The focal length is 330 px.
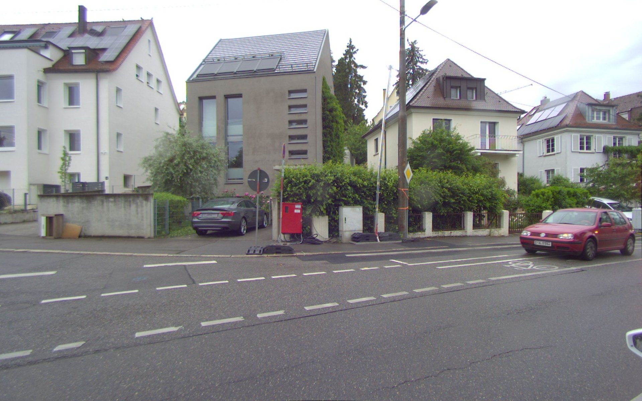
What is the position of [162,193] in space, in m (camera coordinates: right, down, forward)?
(-6.26, -0.36, 12.81)

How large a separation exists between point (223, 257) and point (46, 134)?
864 inches

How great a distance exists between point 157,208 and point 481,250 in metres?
11.5

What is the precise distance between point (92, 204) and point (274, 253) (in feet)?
24.8

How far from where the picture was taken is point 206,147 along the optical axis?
49.7 ft

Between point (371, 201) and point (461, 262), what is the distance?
4.79m

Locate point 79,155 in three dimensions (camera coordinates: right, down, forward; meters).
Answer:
(-16.22, -3.03, 21.91)

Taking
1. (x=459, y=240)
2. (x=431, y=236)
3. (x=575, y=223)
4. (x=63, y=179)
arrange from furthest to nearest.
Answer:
1. (x=63, y=179)
2. (x=431, y=236)
3. (x=459, y=240)
4. (x=575, y=223)

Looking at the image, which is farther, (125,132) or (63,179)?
(125,132)

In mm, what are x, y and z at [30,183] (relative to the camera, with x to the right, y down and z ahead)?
(-18266, -1168, 20559)

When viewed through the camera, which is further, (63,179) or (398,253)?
(63,179)

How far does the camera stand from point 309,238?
10686 mm

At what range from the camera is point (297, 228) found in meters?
10.7

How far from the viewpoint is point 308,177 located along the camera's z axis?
37.2 ft

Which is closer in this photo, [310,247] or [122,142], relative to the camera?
[310,247]

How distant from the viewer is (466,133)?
24472 mm

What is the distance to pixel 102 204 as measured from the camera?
11659 mm

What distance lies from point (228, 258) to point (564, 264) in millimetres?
8242

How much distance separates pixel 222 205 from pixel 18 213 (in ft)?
34.1

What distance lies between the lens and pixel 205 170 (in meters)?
15.0

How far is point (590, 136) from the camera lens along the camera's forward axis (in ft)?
104

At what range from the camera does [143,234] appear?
11545 millimetres

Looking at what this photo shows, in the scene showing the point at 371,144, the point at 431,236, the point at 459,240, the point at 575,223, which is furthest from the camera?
the point at 371,144
